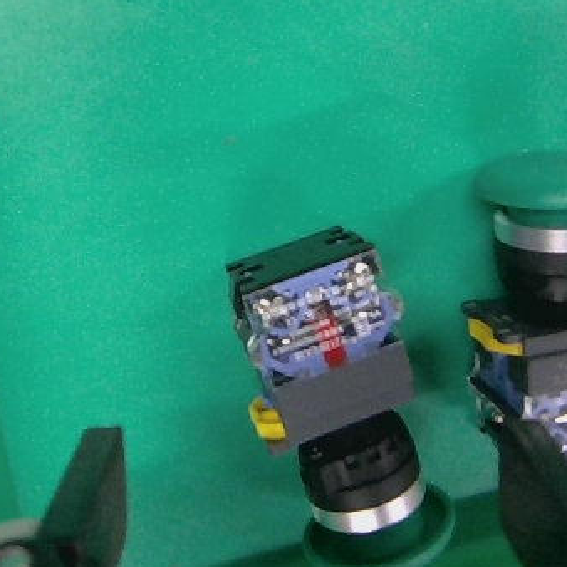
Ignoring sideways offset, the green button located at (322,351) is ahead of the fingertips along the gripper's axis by 2 centimetres.
